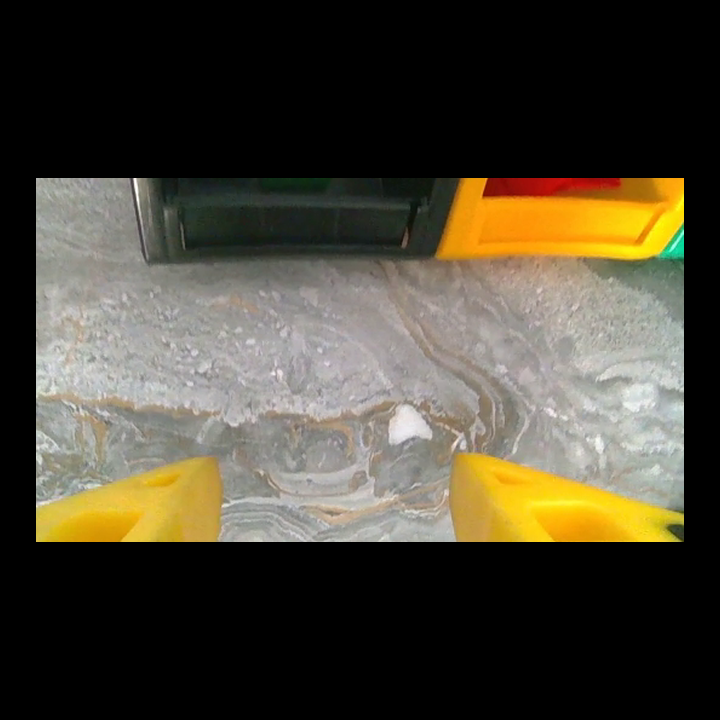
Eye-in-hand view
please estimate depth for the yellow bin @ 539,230 8.3 inches.
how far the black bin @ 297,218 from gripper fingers 4.6 inches.
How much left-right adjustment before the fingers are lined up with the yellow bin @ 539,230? 3.6 inches to the right.
